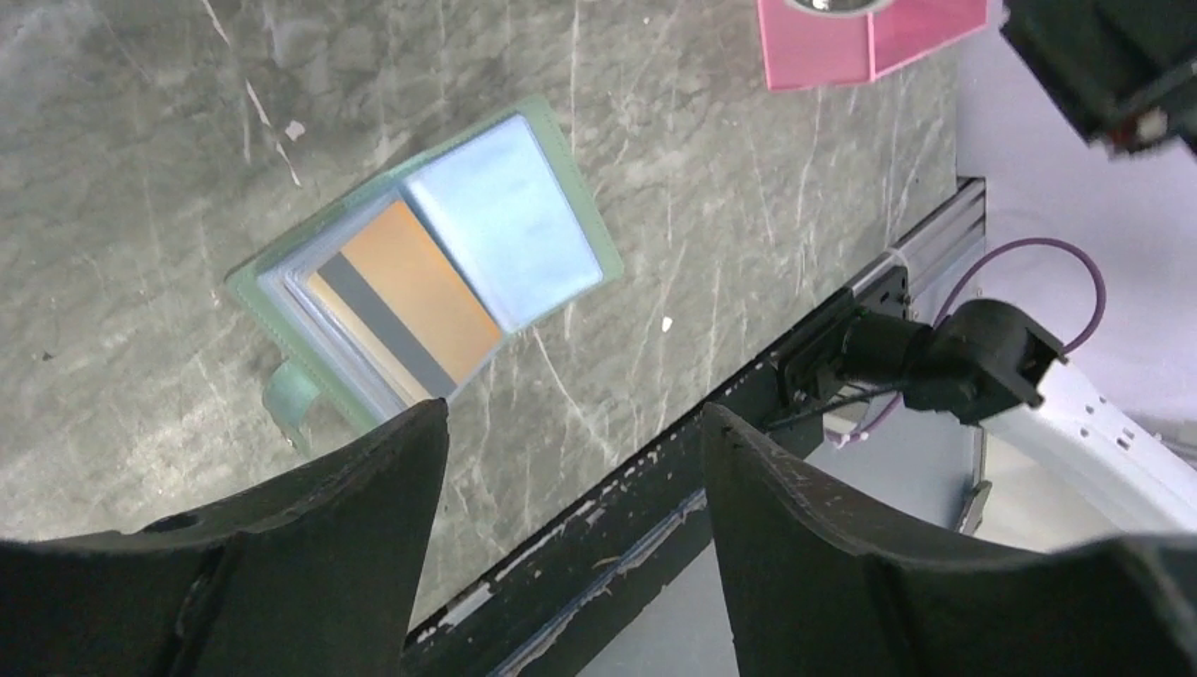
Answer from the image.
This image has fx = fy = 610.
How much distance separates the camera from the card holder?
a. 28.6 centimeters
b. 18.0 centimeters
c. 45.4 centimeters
a. 28.6 centimeters
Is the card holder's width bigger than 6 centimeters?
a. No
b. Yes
b. Yes
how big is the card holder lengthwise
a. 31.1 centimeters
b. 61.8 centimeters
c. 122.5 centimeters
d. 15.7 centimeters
d. 15.7 centimeters
